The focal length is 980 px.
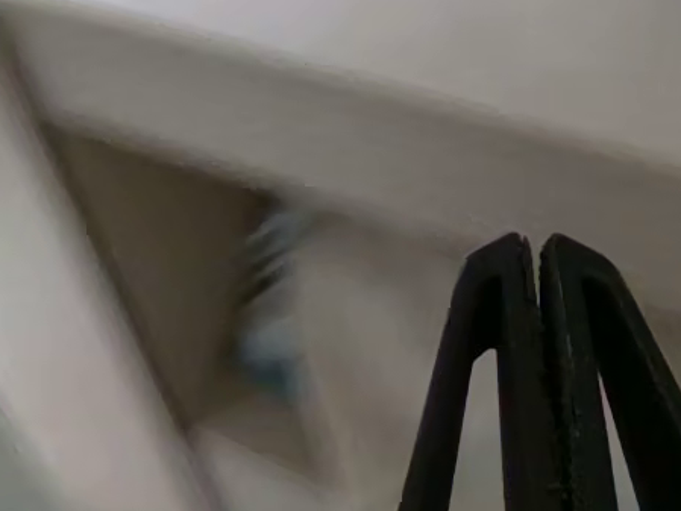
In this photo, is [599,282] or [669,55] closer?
[599,282]

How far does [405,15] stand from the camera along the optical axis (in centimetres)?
57.8

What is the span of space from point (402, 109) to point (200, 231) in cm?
44.4

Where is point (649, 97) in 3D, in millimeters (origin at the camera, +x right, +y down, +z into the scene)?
(155, -79, 483)

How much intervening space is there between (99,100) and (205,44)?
0.129m

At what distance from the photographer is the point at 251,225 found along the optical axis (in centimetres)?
99.1

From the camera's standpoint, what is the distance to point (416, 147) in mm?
535

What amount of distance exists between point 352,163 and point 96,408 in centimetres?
58.2

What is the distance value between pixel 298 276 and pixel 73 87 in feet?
1.057

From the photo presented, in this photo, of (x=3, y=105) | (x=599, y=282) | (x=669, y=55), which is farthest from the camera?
(x=3, y=105)

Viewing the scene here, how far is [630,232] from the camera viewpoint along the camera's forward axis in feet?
1.587

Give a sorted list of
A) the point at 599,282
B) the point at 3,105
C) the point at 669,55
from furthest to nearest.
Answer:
1. the point at 3,105
2. the point at 669,55
3. the point at 599,282

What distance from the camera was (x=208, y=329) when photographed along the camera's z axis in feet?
3.224

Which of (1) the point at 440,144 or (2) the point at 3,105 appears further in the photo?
(2) the point at 3,105

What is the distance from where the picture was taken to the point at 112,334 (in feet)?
2.961

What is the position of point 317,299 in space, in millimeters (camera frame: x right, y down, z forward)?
(-18, 41, 920)

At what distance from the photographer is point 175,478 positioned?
1067 millimetres

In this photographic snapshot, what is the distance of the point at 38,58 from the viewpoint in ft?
2.275

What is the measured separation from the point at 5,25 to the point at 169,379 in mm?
380

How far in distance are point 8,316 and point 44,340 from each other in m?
0.044

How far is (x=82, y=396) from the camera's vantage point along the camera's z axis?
3.454 feet

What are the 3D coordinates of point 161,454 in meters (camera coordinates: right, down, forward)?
(-0.182, 0.206, 1.040)
